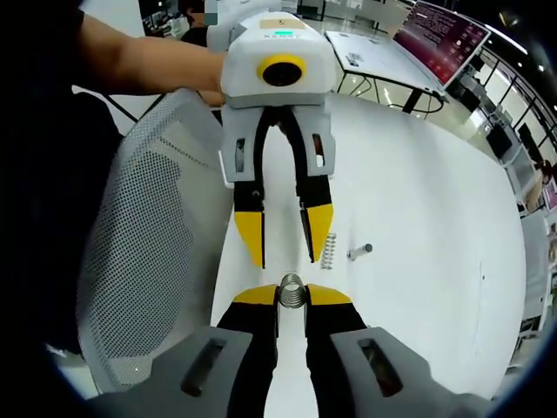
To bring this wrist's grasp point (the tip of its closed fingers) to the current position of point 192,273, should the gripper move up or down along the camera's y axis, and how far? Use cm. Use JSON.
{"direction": "down", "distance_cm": 4.1}

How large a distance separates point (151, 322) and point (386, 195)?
422 mm

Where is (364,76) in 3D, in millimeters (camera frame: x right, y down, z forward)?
(155, -256, 273)

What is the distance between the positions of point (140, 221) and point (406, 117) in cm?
65.0

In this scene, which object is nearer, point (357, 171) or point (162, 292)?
point (162, 292)

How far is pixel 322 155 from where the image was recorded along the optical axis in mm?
137

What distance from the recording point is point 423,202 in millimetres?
295

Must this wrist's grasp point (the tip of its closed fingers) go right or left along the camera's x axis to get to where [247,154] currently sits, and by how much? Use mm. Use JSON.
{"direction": "left", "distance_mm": 31}

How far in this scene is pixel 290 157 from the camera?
32.6 centimetres

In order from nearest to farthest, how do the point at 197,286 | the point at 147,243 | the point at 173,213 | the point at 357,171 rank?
the point at 147,243 < the point at 173,213 < the point at 197,286 < the point at 357,171

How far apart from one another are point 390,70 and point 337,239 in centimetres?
36.2

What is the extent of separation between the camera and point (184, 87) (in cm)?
18.0

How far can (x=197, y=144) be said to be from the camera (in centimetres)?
23.3

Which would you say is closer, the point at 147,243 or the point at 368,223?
the point at 147,243

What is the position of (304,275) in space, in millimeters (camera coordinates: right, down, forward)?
(26, 96, 241)

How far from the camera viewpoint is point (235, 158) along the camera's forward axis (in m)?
0.128

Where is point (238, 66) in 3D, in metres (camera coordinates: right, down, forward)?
(-0.025, -0.076, 0.077)

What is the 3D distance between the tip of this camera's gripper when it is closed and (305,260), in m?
0.127

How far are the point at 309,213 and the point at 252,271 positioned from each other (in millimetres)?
150

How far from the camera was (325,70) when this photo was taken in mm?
86

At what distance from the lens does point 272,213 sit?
28.0 cm

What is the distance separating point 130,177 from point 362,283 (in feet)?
1.090

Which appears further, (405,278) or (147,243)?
(405,278)

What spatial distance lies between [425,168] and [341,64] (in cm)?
29.5

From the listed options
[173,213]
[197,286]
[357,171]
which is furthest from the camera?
[357,171]

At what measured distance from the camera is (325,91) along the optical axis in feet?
0.351

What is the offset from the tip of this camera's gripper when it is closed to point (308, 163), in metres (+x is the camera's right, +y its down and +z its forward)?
(0.013, -0.093, 0.008)
